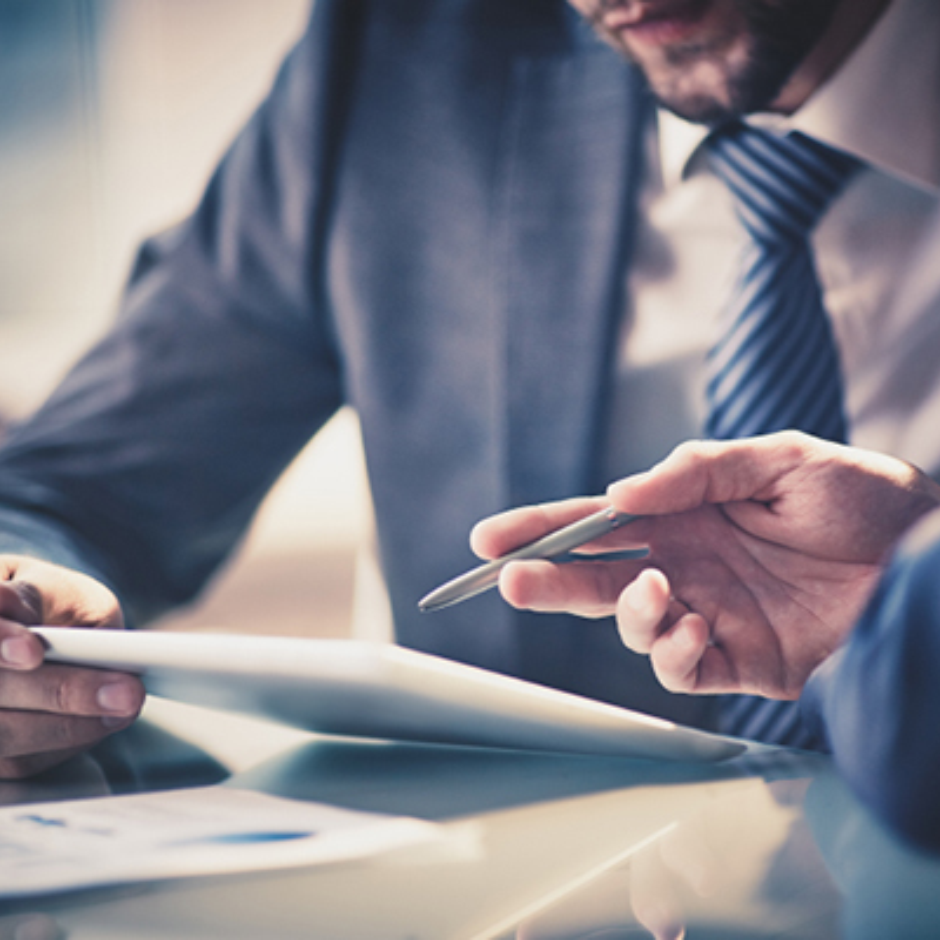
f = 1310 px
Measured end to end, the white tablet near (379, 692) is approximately 8.2 in.
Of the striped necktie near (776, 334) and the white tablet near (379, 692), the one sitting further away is the striped necktie.
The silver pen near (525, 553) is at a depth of 17.6 in.
